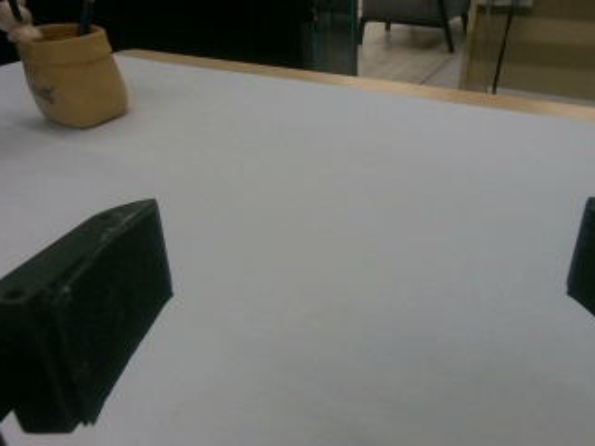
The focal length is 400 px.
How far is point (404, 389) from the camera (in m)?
0.16
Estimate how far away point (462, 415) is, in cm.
15.0
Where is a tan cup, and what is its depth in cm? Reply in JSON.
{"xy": [73, 77], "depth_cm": 35.0}
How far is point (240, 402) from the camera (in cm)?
15.8
